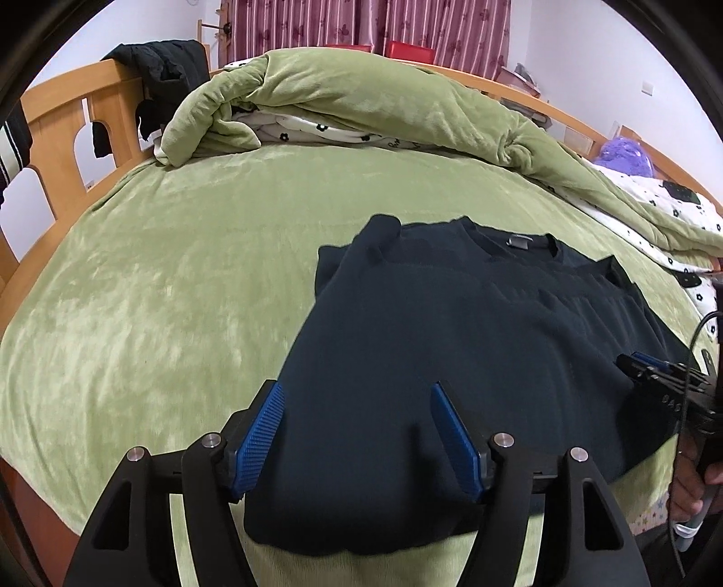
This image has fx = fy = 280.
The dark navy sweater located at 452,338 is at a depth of 0.191m.
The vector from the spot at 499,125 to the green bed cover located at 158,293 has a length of 0.789m.
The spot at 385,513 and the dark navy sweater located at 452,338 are 0.124m apart.
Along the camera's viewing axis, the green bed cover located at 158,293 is 0.246m out.
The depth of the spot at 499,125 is 0.520m.
